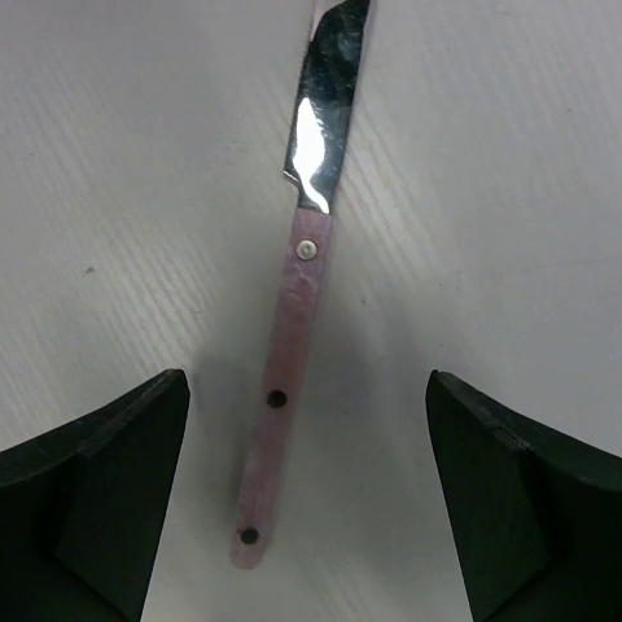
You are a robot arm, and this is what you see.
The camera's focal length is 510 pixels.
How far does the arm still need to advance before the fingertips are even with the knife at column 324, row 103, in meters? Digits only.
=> 0.063
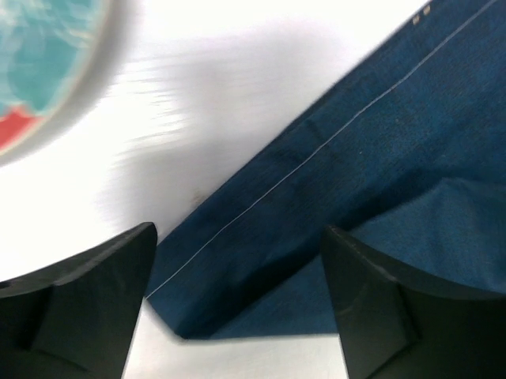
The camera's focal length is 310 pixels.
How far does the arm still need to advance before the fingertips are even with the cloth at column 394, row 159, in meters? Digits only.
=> 0.051
